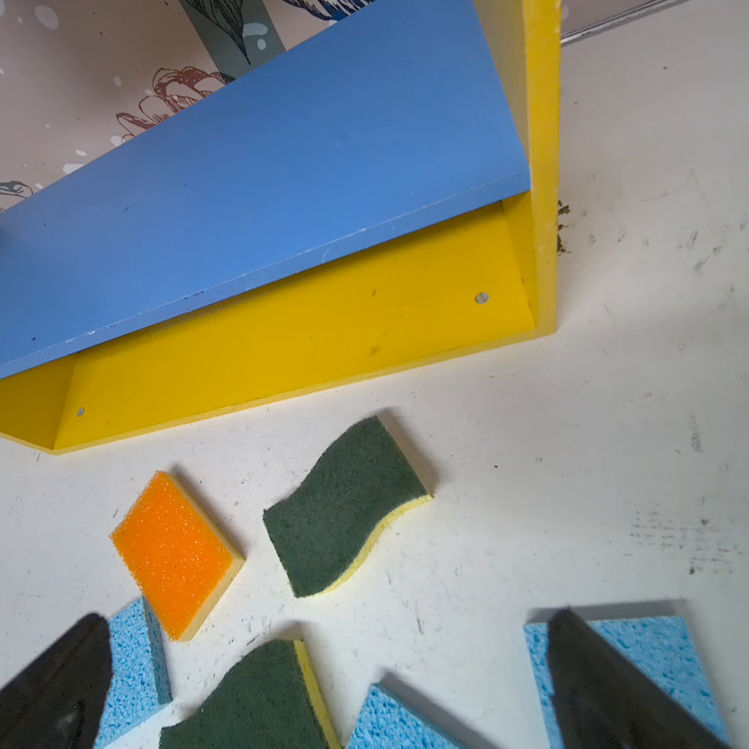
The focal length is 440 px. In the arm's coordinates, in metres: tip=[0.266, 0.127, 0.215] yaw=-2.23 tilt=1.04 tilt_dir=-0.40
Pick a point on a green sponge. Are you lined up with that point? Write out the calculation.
Green sponge: pixel (362, 484)
Spot straight below the gripper: (465, 643)
Offset right in the picture ≈ -0.052 m
Offset up in the picture ≈ 0.090 m
Picture right, in the arm's axes = (cos(yaw), sin(yaw)) = (cos(-2.23), sin(-2.23)) = (-0.612, -0.790)
Picture up, in the arm's axes = (-sin(yaw), cos(yaw)) = (0.790, -0.612)
Move = offset right · picture right + offset up · picture up = -0.052 · (-0.612, -0.790) + 0.090 · (0.790, -0.612) = (0.103, -0.014) m
Goal = tip + move = (0.266, 0.127) + (0.103, -0.014) = (0.369, 0.113) m
Length of the move = √(0.103² + (-0.014)²) = 0.104 m
Lined up (within 0.02 m)? 0.104 ≥ 0.02, so no
